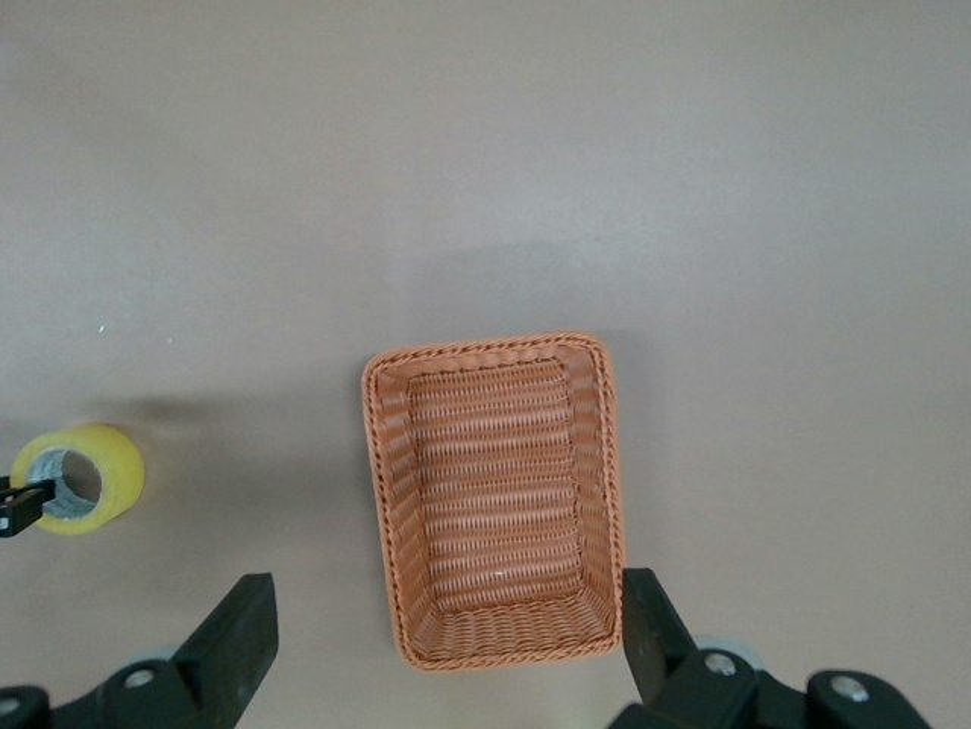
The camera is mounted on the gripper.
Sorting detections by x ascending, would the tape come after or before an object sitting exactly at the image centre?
Before.
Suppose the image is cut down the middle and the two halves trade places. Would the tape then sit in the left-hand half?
No.
